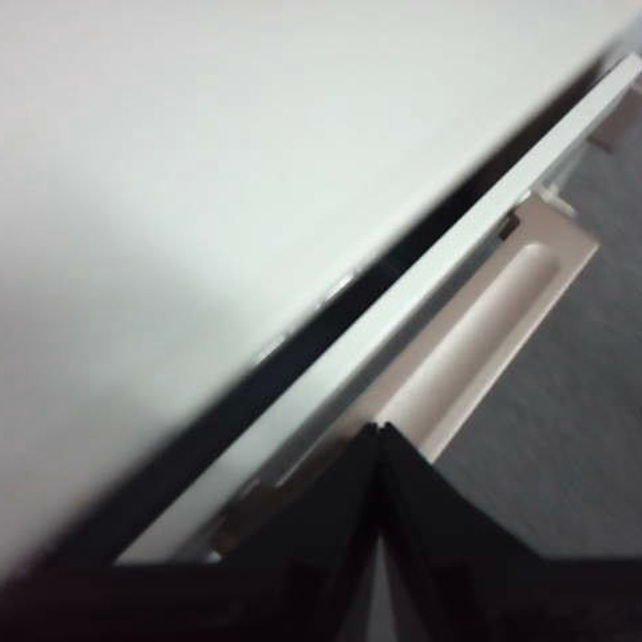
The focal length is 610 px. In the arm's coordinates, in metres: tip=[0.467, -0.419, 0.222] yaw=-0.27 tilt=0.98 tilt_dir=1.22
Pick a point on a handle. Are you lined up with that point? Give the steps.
Handle: at (487, 341)
Going straight down, the gripper lands at: (334, 631)
Offset right in the image ≈ 0.027 m
Offset up in the image ≈ 0.036 m
Image right, in the arm's axes = (cos(yaw), sin(yaw)) = (cos(-0.27), sin(-0.27)) = (0.964, -0.267)
Image up, in the arm's axes = (-sin(yaw), cos(yaw)) = (0.267, 0.964)
Move = offset right * image right + offset up * image up = 0.027 * (0.964, -0.267) + 0.036 * (0.267, 0.964) = (0.036, 0.027) m
Target = tip + move = (0.467, -0.419) + (0.036, 0.027) = (0.503, -0.392) m
Distance to move = sqrt(0.036^2 + 0.027^2) = 0.045 m
Lined up (within 0.02 m)? 0.045 >= 0.02, so no
